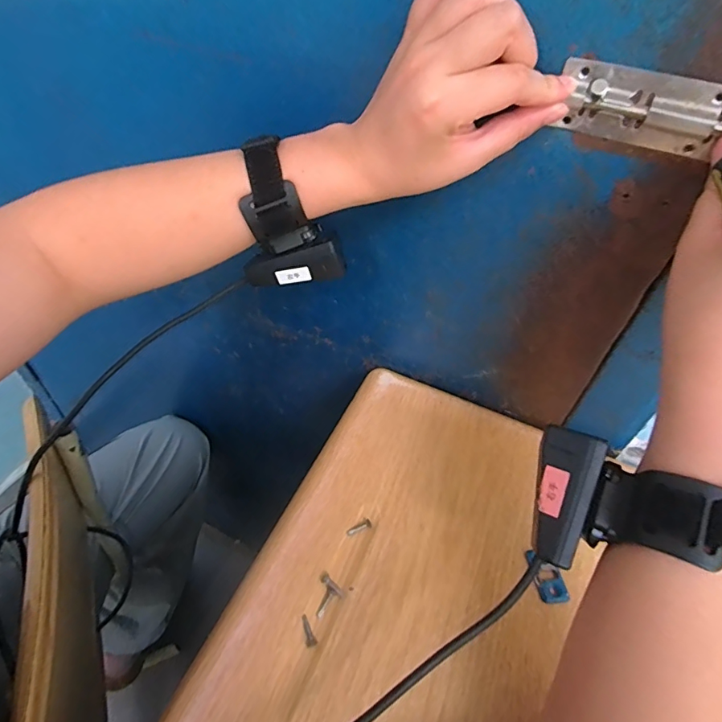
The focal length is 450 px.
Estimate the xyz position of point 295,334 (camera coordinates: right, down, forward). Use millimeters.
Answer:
(-68, -28, 469)

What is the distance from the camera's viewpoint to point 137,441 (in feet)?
1.978

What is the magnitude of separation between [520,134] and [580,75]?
3.9 centimetres

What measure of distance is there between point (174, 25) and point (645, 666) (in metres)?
0.454

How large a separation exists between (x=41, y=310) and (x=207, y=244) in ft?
0.320

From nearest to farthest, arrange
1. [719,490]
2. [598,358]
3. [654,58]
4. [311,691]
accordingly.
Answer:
[719,490] → [654,58] → [311,691] → [598,358]

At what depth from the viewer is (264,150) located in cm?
25.9

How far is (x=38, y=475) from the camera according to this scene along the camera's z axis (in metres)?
0.314

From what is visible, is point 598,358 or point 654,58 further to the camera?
point 598,358

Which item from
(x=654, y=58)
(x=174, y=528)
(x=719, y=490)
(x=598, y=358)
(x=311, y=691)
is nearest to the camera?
(x=719, y=490)

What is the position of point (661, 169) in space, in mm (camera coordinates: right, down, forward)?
(164, -105, 250)

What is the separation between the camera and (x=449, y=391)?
431 millimetres

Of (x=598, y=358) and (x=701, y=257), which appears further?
(x=598, y=358)

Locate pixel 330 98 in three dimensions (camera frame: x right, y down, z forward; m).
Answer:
(-0.019, -0.168, 0.286)

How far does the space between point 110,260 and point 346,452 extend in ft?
0.714

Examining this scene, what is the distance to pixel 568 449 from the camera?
0.796ft

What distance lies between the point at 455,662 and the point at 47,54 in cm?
86.2

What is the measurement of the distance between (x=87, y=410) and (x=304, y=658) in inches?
39.01

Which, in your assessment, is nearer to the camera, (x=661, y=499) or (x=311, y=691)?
(x=661, y=499)

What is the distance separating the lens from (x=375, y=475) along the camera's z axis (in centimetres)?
35.8

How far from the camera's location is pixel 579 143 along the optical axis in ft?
0.851

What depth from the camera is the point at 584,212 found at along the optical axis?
0.281 metres

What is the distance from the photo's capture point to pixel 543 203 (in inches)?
11.32
